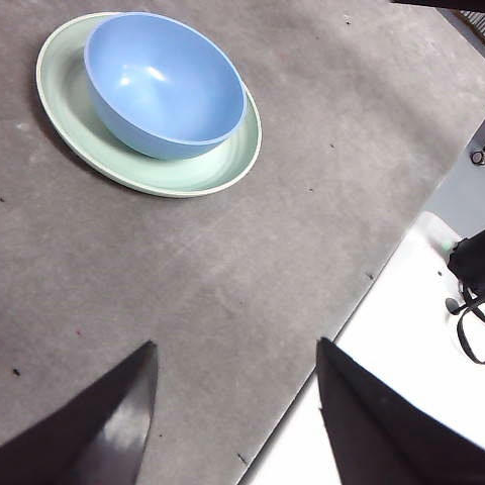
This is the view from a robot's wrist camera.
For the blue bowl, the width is 14 cm.
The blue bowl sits 44 cm from the camera.
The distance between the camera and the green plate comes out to 42 cm.
